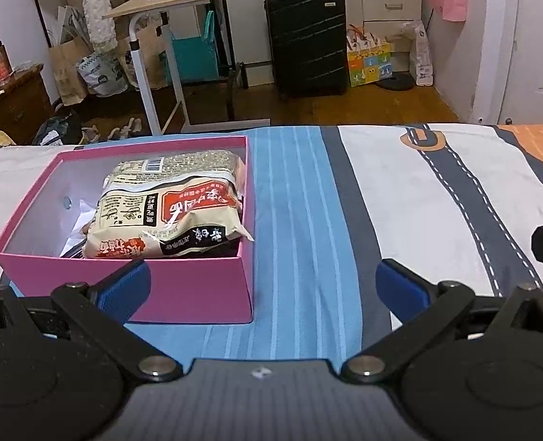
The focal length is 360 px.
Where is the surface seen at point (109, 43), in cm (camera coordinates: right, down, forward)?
(-66.2, -70.6, 121.1)

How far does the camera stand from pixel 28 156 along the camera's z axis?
2.235 feet

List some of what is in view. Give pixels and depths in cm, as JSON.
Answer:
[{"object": "striped bedspread", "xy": [422, 194], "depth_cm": 47.5}, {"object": "pink box", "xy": [177, 290], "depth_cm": 32.4}]

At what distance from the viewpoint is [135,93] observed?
71.69 inches

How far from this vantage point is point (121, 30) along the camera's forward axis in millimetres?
1369

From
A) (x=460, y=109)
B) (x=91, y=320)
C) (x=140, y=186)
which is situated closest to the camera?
(x=91, y=320)

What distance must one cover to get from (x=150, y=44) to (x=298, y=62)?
0.692 m

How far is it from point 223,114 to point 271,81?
41.2 centimetres

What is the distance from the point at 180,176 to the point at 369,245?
0.236 meters

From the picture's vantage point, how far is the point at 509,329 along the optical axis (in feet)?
0.221

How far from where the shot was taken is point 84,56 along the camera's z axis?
1.441 metres

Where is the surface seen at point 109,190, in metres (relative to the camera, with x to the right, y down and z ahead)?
(-0.166, -0.028, 0.340)

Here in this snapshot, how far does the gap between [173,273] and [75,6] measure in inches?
72.54

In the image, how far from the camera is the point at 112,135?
142.9 centimetres

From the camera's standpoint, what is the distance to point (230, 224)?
0.993ft

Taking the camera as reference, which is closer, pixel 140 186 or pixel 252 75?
pixel 140 186

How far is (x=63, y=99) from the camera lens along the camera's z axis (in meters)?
1.574
